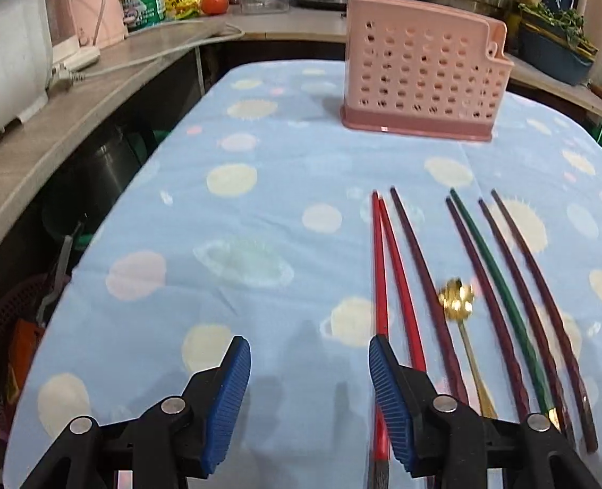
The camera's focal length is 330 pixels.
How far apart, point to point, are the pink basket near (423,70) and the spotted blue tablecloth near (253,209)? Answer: 21.9 cm
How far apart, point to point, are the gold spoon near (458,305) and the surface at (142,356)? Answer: 19.6 cm
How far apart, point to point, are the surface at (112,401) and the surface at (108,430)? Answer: 11.0 cm
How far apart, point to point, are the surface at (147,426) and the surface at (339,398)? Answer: 11.7 cm
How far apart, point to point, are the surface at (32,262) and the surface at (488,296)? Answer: 69.0 cm
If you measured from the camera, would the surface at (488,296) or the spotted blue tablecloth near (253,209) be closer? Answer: The surface at (488,296)
